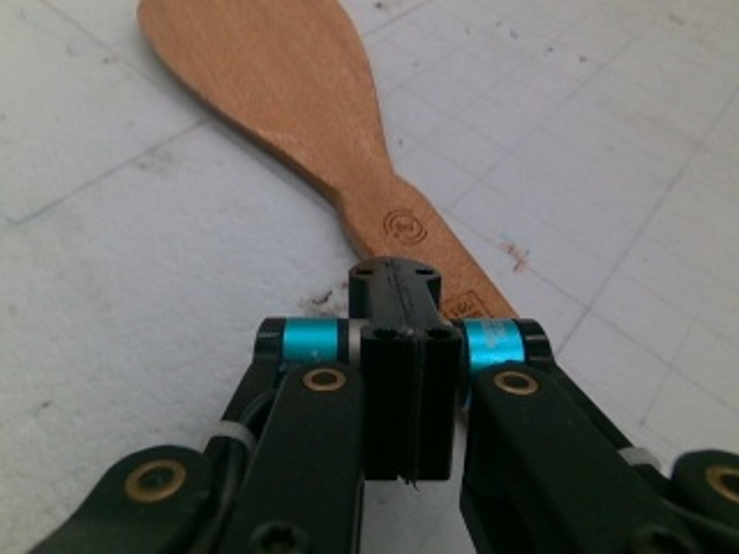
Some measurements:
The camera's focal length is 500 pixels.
Input: Say which is nearer to the lens: the spatula seen at (x=303, y=93) or the surface at (x=710, y=442).
Output: The surface at (x=710, y=442).
Input: What's the camera depth reading for the surface at (x=691, y=176)?
Output: 179mm.
Input: I'd like to know which is nearer the camera: the surface at (x=218, y=317) or the surface at (x=105, y=45).
Output: The surface at (x=218, y=317).
Input: I'd like the distance from the camera to the surface at (x=352, y=77).
Output: 173mm.
Input: depth from camera for the surface at (x=356, y=358)
Output: 78mm.
